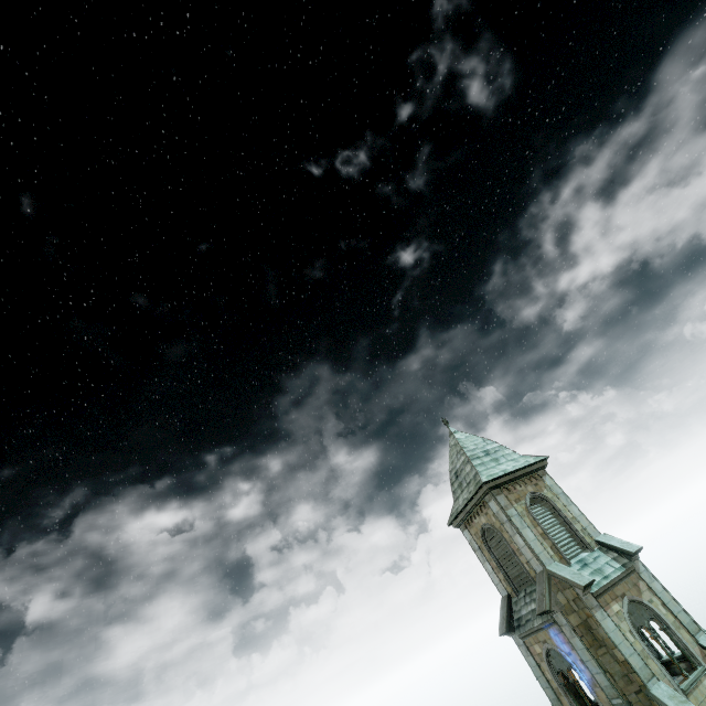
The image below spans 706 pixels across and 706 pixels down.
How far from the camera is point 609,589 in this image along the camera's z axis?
1717cm

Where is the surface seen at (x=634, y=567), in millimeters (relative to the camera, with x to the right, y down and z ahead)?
(14522, 11055, 18188)

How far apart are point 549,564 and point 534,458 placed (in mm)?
6581

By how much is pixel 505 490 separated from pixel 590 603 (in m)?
6.21

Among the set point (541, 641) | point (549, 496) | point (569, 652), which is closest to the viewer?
point (569, 652)

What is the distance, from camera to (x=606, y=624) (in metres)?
16.0

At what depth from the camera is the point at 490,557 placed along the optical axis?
21.9 metres

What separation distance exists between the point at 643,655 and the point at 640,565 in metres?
4.43

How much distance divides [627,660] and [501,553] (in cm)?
675

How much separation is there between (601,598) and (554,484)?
6.47 m

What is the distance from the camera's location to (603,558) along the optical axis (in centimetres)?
1873

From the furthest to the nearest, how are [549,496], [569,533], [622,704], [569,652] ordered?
[549,496] → [569,533] → [569,652] → [622,704]

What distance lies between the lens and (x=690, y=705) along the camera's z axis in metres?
13.8

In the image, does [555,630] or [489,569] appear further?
[489,569]

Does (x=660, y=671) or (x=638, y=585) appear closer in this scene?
(x=660, y=671)

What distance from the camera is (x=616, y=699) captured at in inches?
591

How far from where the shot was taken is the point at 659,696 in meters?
14.2

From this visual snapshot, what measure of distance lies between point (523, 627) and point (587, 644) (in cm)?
358

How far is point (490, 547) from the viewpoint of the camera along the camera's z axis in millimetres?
21891

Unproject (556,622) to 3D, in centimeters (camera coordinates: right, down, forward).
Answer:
(988, 1310, 1714)

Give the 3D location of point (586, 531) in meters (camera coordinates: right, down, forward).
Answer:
(13.37, 10.21, 20.23)

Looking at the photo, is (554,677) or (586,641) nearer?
(586,641)

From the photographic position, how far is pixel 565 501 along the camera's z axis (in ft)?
70.6
